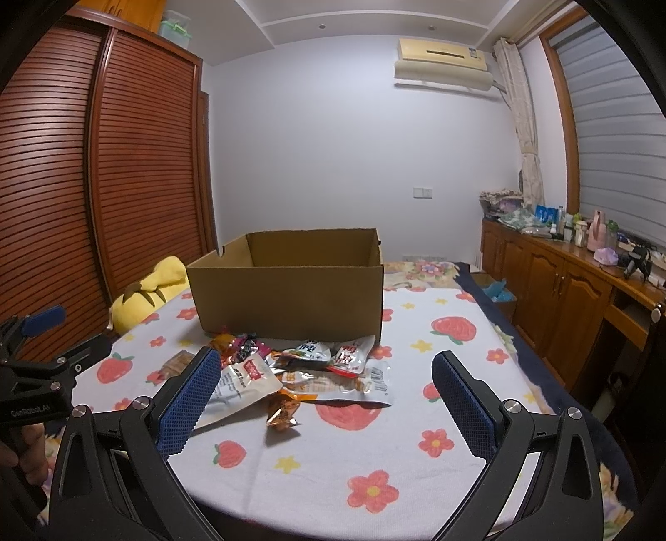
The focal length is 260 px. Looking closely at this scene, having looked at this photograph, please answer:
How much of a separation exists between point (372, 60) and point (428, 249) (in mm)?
1812

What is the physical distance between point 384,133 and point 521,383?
213.1 centimetres

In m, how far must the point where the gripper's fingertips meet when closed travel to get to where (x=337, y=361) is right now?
0.20

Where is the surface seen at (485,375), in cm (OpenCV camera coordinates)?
(20.8, 13.0, 26.8)

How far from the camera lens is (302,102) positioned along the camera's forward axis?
1865 mm

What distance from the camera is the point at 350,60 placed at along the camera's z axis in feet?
5.46

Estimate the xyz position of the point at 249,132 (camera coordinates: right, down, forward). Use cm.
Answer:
(-70.6, -131.6, 201.5)

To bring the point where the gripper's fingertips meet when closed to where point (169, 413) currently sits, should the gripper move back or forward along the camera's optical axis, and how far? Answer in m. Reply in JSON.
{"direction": "back", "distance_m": 0.070}

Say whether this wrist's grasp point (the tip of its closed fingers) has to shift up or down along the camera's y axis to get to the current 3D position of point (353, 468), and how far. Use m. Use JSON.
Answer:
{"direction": "down", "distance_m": 0.139}

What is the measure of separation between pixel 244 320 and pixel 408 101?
7.294 feet

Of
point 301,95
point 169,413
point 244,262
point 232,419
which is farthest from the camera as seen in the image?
point 301,95

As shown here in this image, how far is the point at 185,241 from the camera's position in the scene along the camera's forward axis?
3.929ft

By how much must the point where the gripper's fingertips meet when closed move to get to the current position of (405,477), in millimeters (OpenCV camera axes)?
(69, 143, 37)

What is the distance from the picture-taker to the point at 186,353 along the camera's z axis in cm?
32.2

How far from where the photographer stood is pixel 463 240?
2.10m

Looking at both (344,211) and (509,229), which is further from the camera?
(344,211)

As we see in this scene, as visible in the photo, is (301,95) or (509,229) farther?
(301,95)

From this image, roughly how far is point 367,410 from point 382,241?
2.07 m

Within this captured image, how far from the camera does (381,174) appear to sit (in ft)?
6.61

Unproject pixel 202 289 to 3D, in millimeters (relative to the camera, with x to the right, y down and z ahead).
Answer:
(-197, 23, 376)

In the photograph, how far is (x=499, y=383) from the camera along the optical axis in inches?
9.73

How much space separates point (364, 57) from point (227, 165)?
162.8 cm

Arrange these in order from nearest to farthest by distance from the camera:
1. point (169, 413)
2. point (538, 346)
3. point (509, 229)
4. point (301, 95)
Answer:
point (169, 413) → point (538, 346) → point (509, 229) → point (301, 95)

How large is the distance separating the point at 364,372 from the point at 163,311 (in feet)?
1.50

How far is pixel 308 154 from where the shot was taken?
203.4 centimetres

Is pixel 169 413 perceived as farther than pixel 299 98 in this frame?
No

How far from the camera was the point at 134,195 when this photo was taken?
81.3 cm
